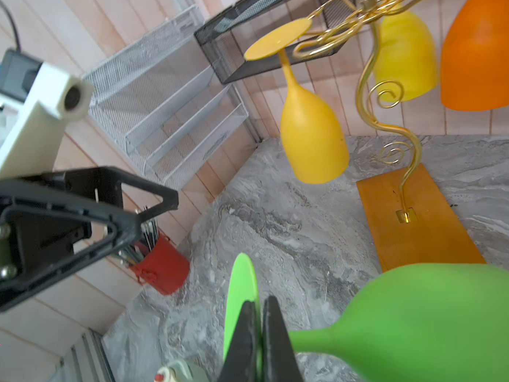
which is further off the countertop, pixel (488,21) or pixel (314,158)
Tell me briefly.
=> Of pixel (488,21) and pixel (314,158), pixel (488,21) is higher.
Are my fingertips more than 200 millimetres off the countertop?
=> yes
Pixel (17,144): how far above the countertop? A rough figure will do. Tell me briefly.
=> Measured up from the countertop, pixel (17,144) is at 396 millimetres.
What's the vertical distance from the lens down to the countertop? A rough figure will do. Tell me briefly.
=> The lens's height over the countertop is 393 millimetres.
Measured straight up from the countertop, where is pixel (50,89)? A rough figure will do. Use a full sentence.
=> Relative to the countertop, the height of pixel (50,89) is 410 millimetres.
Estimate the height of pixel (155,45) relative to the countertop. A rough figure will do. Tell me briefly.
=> Pixel (155,45) is 407 millimetres above the countertop.
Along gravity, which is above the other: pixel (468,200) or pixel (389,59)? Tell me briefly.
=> Of pixel (468,200) and pixel (389,59), pixel (389,59) is higher.
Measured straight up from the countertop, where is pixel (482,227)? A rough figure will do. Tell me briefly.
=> Pixel (482,227) is 0 millimetres above the countertop.
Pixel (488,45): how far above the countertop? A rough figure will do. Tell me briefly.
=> Measured up from the countertop, pixel (488,45) is at 245 millimetres.
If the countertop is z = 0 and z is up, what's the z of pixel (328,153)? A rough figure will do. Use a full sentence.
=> Relative to the countertop, the height of pixel (328,153) is 213 millimetres.
